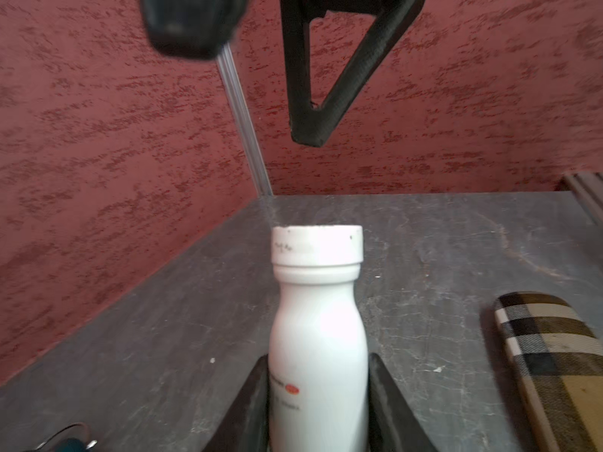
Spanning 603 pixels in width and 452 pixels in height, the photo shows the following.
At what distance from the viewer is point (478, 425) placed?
0.622 ft

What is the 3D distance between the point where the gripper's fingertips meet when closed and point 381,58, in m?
0.117

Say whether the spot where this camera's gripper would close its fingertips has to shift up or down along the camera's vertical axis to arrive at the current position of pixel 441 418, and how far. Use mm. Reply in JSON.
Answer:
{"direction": "down", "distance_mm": 96}

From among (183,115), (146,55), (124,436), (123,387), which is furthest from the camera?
(183,115)

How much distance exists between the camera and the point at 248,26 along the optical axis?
624mm

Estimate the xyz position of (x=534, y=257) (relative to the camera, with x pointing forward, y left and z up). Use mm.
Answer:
(312, -304, -39)

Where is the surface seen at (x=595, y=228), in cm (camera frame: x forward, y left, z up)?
(32.5, -40.7, -0.4)

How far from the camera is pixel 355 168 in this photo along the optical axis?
0.657 meters

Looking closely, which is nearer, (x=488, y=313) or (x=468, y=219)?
(x=488, y=313)

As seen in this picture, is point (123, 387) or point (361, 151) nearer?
point (123, 387)

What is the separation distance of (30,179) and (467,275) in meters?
0.631

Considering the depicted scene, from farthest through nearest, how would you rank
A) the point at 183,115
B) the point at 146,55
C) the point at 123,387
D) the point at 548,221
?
1. the point at 183,115
2. the point at 146,55
3. the point at 548,221
4. the point at 123,387

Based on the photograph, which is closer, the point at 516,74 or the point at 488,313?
the point at 488,313

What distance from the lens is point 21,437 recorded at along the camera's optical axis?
0.958 feet

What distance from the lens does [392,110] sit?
1.810ft

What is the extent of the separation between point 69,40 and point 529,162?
83.8cm

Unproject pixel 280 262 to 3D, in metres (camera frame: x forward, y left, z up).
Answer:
(0.079, 0.006, -0.011)

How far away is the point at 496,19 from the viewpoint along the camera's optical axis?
409 mm

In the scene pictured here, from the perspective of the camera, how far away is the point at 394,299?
0.315m

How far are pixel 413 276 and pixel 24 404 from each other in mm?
504

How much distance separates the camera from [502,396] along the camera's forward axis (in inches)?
7.88

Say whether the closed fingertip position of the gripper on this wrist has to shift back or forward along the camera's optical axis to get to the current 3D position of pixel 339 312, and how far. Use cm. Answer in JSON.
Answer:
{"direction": "back", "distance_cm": 1.8}

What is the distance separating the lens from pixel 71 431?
28.1 centimetres

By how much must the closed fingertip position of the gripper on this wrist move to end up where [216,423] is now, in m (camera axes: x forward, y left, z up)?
(0.152, 0.085, -0.124)

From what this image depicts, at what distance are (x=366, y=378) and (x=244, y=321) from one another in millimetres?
297

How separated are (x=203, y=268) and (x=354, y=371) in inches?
18.54

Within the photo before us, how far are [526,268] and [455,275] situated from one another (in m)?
0.083
